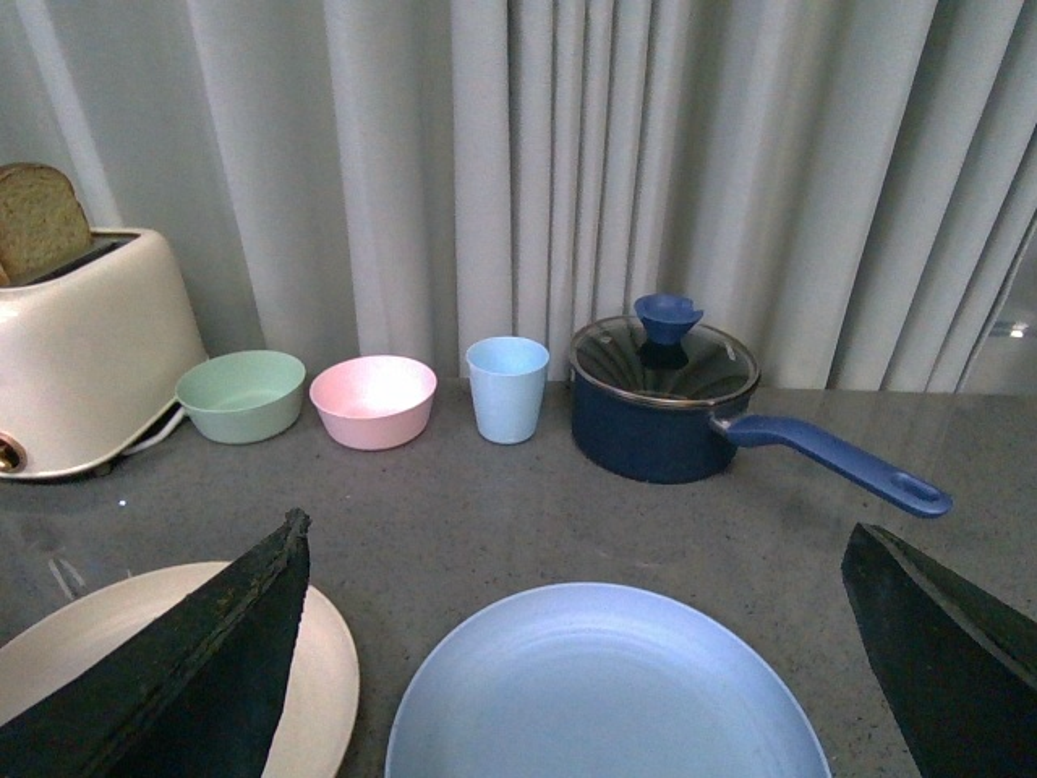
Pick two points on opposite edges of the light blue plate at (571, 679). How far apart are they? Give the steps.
Real size ≈ 20.8 cm
Edges: (412, 680), (781, 680)
Size in pixels = 781 - 412 = 369 px
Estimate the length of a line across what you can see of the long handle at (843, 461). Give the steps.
Real size ≈ 16.5 cm
Edges: (731, 418), (952, 504)
Size in pixels = sqrt((952 - 731)^2 + (504 - 418)^2) = 237 px
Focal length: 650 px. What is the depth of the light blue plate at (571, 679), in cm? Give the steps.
Depth = focal length * real size / size in pixels = 650 * 20.8 / 369 = 36.6 cm
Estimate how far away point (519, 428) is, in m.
0.599
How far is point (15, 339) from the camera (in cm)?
47.2
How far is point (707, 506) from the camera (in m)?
0.536
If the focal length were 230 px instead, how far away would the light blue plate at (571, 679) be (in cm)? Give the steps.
Depth = focal length * real size / size in pixels = 230 * 20.8 / 369 = 13.0 cm
